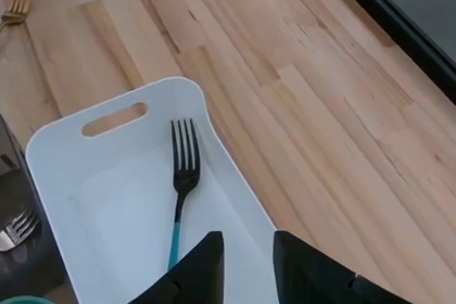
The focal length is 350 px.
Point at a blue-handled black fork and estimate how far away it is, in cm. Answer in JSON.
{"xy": [185, 142], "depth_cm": 32.9}
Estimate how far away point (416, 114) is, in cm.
38.3
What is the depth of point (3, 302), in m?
0.21
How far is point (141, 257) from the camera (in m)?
0.30
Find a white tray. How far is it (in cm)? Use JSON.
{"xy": [103, 174], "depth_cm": 33.1}
